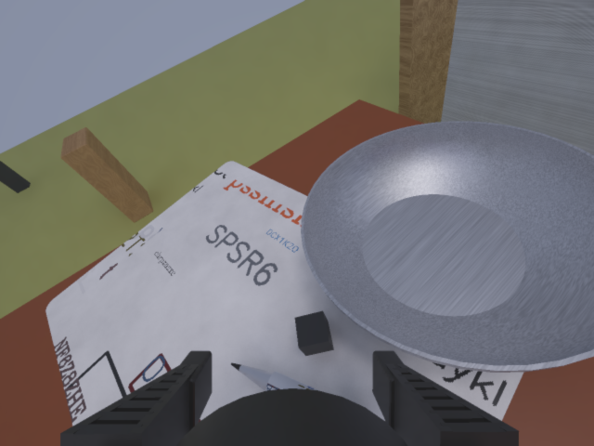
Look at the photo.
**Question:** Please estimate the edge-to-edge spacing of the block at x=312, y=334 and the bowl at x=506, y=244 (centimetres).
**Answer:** 1.7 centimeters

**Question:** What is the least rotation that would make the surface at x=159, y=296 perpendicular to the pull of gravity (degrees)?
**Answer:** 0°

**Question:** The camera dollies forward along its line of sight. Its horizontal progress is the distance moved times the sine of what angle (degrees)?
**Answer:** 43°

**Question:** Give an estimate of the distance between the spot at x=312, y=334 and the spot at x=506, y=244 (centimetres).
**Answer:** 17.7 centimeters

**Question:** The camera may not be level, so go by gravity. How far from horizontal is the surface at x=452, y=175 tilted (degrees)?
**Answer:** 36°

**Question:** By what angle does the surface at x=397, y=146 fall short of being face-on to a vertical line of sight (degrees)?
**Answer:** 65°

